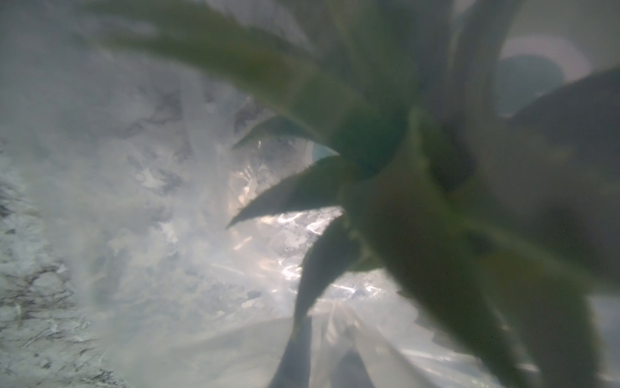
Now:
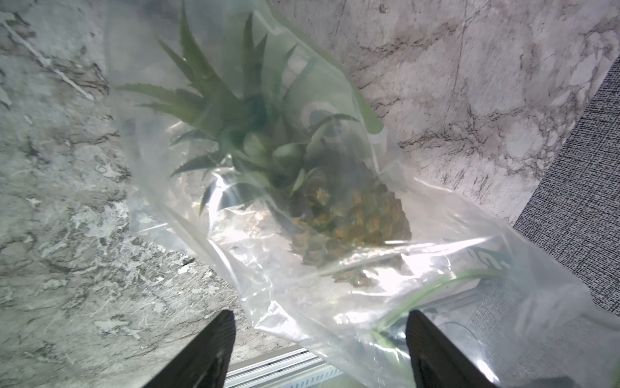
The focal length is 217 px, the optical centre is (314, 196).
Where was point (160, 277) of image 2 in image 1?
[220, 312]
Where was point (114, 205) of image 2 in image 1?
[161, 227]
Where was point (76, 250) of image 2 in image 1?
[119, 281]
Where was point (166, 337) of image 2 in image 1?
[227, 369]
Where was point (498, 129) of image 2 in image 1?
out of view
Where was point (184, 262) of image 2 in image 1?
[250, 296]
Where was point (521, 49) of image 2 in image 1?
out of view
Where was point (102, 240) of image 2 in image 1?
[149, 270]
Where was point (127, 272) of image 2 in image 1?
[182, 306]
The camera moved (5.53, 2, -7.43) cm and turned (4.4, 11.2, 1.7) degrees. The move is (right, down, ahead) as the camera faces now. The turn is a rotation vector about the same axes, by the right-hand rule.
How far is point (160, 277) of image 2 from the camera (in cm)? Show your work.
In image 1: (220, 312)
Lens distortion: small, but non-square pixels can throw off triangulation
Estimated depth ≈ 21.3 cm
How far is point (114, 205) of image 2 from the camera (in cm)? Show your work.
In image 1: (161, 227)
Lens distortion: small
Corrected for the turn = (161, 227) rotated by (-4.4, -11.2, -1.7) degrees = (84, 258)
Disparity in y = 258 − 205 = 53 px
Pixels from centre = 258 − 196 = 62 px
Depth = (focal length × move down − pixels from centre × move ahead) / disparity = (217 × 2 − 62 × (-7.43)) / 53 = (434 − (-460.66)) / 53 = 894.66 / 53 = 16.9 cm
